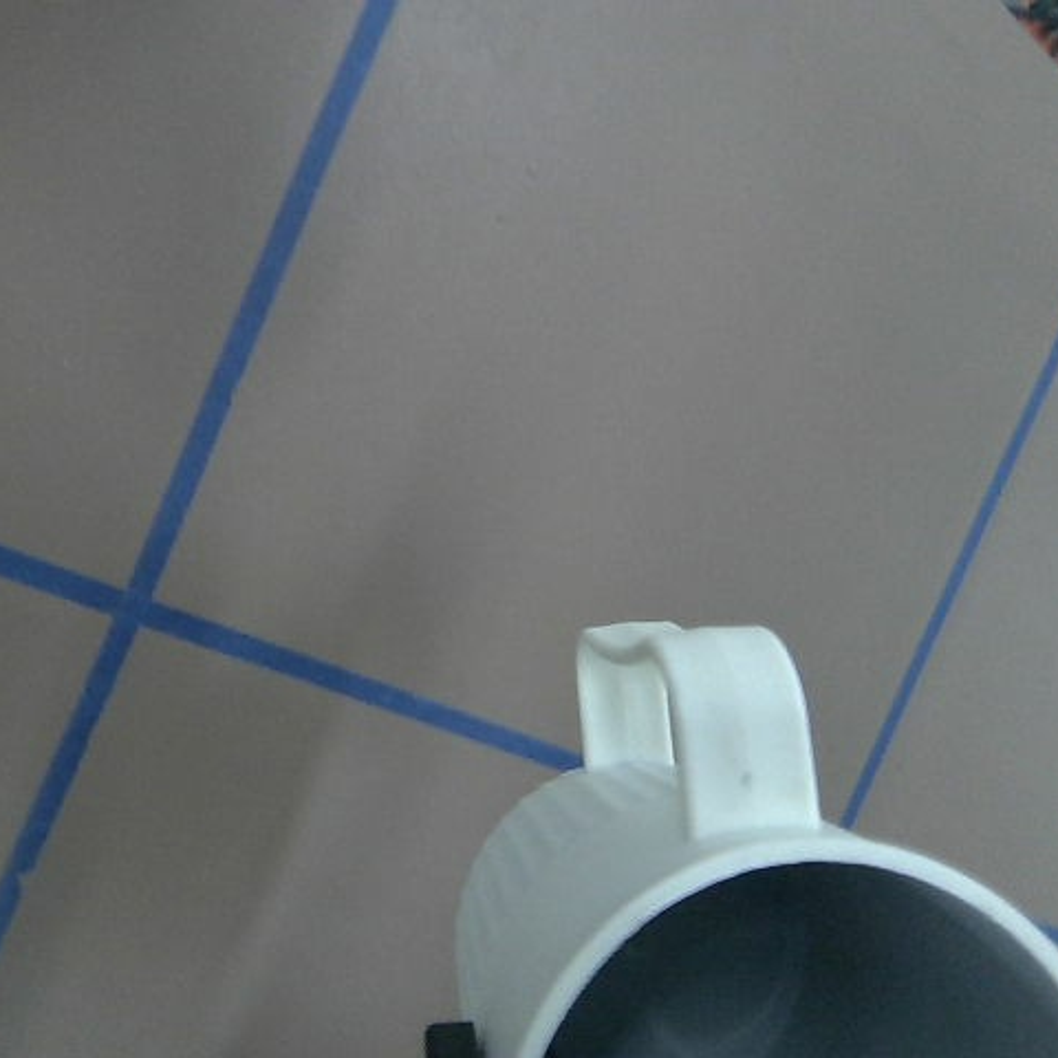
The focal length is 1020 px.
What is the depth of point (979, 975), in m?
0.172
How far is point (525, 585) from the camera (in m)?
0.429
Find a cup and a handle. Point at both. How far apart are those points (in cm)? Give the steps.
Cup: pixel (840, 946), depth ~ 18.8 cm
Handle: pixel (704, 704), depth ~ 14.6 cm
Offset in the image plane ~ 6.3 cm
Depth offset = 18.8 - 14.6 = 4.2 cm
Straight-line distance = sqrt(offset in the image plane**2 + depth offset**2) = sqrt(6.3**2 + 4.2**2) = 7.6 cm
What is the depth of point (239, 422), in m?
0.365
